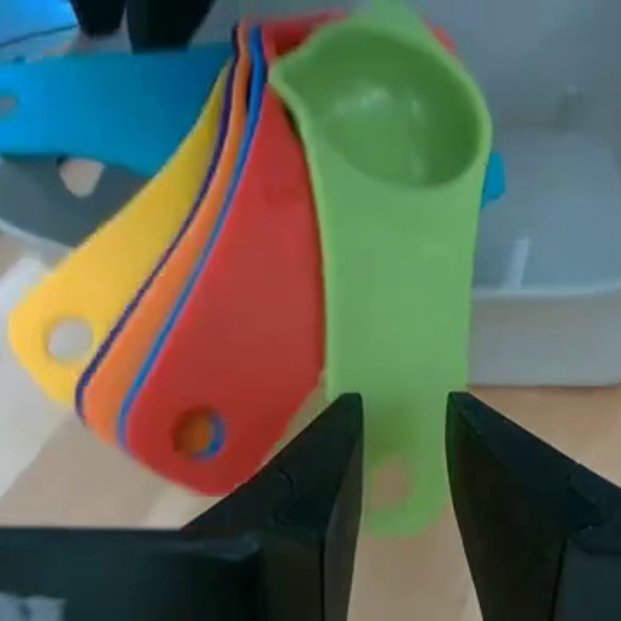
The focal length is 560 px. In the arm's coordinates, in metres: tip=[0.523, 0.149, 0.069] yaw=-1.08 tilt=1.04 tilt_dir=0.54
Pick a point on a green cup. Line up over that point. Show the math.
Green cup: pixel (380, 206)
Where the gripper would land: (402, 431)
Error right in the image ~ -0.003 m
Error up in the image ~ 0.043 m
Image right, in the arm's axes = (cos(yaw), sin(yaw)) = (cos(-1.08), sin(-1.08)) = (0.471, -0.882)
Image up, in the arm's axes = (-sin(yaw), cos(yaw)) = (0.882, 0.471)
Move = error right * image right + error up * image up = -0.003 * (0.471, -0.882) + 0.043 * (0.882, 0.471) = (0.037, 0.023) m
New position = tip + move = (0.523, 0.149) + (0.037, 0.023) = (0.560, 0.172) m
Distance to move = sqrt(0.037**2 + 0.023**2) = 0.044 m
Lined up already (within 0.02 m)? 0.044 >= 0.02, so no
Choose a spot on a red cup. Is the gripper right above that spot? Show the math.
Red cup: pixel (252, 311)
Where the gripper would land: (402, 431)
Error right in the image ~ -0.031 m
Error up in the image ~ 0.021 m
Image right, in the arm's axes = (cos(yaw), sin(yaw)) = (cos(-1.08), sin(-1.08)) = (0.471, -0.882)
Image up, in the arm's axes = (-sin(yaw), cos(yaw)) = (0.882, 0.471)
Move = error right * image right + error up * image up = -0.031 * (0.471, -0.882) + 0.021 * (0.882, 0.471) = (0.004, 0.037) m
New position = tip + move = (0.523, 0.149) + (0.004, 0.037) = (0.527, 0.186) m
Distance to move = sqrt(0.004**2 + 0.037**2) = 0.037 m
Lined up (within 0.02 m)? 0.037 >= 0.02, so no
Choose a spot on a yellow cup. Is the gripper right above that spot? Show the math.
Yellow cup: pixel (97, 295)
Where the gripper would land: (402, 431)
Error right in the image ~ -0.068 m
Error up in the image ~ 0.030 m
Image right, in the arm's axes = (cos(yaw), sin(yaw)) = (cos(-1.08), sin(-1.08)) = (0.471, -0.882)
Image up, in the arm's axes = (-sin(yaw), cos(yaw)) = (0.882, 0.471)
Move = error right * image right + error up * image up = -0.068 * (0.471, -0.882) + 0.030 * (0.882, 0.471) = (-0.006, 0.074) m
New position = tip + move = (0.523, 0.149) + (-0.006, 0.074) = (0.517, 0.223) m
Distance to move = sqrt((-0.006)**2 + 0.074**2) = 0.074 m
Lined up (within 0.02 m)? 0.074 >= 0.02, so no
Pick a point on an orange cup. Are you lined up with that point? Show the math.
Orange cup: pixel (147, 337)
Where the gripper would land: (402, 431)
Error right in the image ~ -0.053 m
Error up in the image ~ 0.016 m
Image right, in the arm's axes = (cos(yaw), sin(yaw)) = (cos(-1.08), sin(-1.08)) = (0.471, -0.882)
Image up, in the arm's axes = (-sin(yaw), cos(yaw)) = (0.882, 0.471)
Move = error right * image right + error up * image up = -0.053 * (0.471, -0.882) + 0.016 * (0.882, 0.471) = (-0.011, 0.054) m
New position = tip + move = (0.523, 0.149) + (-0.011, 0.054) = (0.512, 0.203) m
Distance to move = sqrt((-0.011)**2 + 0.054**2) = 0.055 m
Lined up (within 0.02 m)? 0.055 >= 0.02, so no
